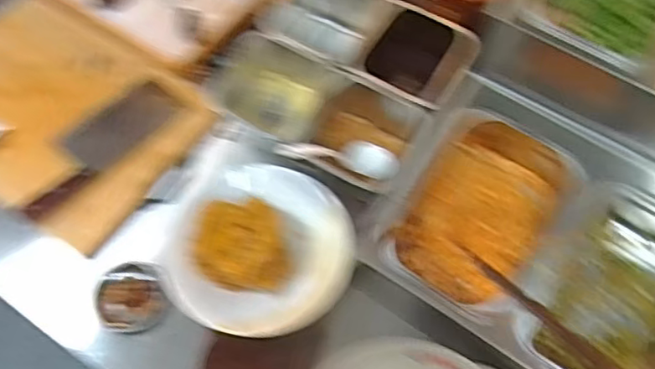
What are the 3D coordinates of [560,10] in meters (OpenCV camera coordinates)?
(0.300, -0.224, 0.779)

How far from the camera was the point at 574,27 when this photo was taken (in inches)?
29.63

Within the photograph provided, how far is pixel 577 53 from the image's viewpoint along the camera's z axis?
709 mm

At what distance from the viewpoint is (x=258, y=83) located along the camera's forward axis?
0.888 metres

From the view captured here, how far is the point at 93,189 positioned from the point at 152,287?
17.5 cm

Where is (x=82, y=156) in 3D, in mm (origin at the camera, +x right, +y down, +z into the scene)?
(-369, -42, 912)

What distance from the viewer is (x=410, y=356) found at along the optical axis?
0.573 metres

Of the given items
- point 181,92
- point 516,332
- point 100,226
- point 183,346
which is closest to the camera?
point 516,332

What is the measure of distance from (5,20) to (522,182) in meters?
0.846

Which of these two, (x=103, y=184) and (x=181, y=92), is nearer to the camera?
(x=103, y=184)

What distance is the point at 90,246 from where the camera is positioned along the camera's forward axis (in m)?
0.848

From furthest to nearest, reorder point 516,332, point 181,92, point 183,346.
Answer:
point 181,92
point 183,346
point 516,332

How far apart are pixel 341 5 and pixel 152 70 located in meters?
0.318

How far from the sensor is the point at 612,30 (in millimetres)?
744

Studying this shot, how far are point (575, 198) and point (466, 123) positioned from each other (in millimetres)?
161

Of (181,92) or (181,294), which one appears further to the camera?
(181,92)

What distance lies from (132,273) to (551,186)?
0.566 m

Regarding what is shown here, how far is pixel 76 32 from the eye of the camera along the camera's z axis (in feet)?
3.337

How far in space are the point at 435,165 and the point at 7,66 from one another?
2.332ft

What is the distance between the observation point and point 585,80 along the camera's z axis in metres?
0.857

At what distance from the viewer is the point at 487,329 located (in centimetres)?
68.9

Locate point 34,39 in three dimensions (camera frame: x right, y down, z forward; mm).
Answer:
(-483, -238, 998)

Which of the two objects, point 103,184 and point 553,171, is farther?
point 103,184
